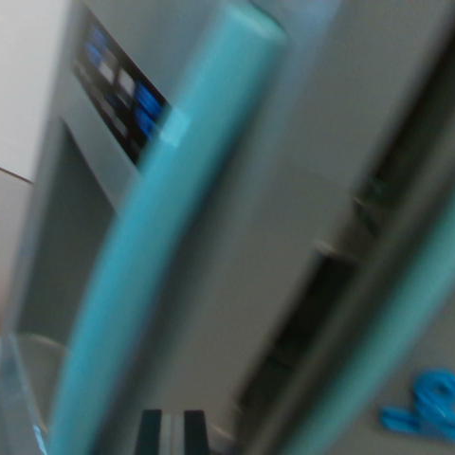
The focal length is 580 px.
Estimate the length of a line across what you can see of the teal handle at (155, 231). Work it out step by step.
Physical size ≈ 2.2 cm
Opposite edges: (119, 214), (178, 242)
Apparent size = √((178 − 119)² + (242 − 214)²) = 65 px
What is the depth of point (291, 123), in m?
0.167
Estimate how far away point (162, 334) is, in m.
0.221
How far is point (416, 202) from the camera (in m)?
0.272
